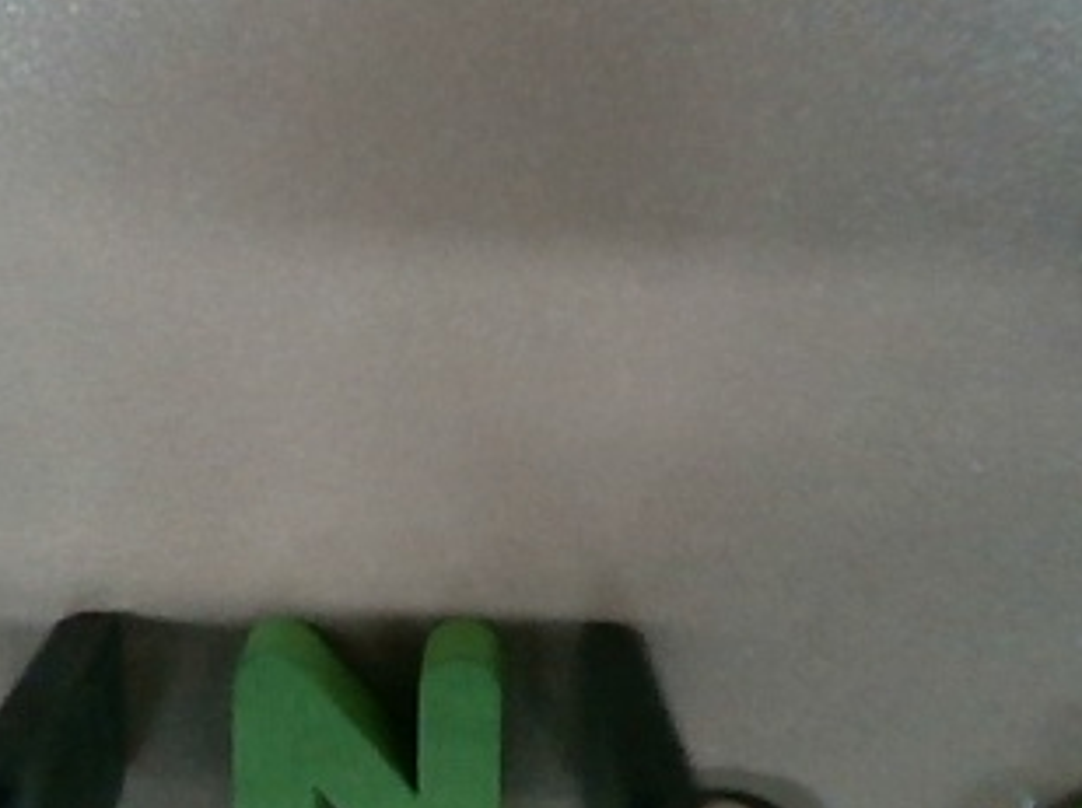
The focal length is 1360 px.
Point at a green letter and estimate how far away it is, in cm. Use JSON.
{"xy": [313, 736], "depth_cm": 14.8}
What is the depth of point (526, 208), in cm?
14.5
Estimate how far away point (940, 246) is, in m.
0.145
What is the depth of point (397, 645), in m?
0.154
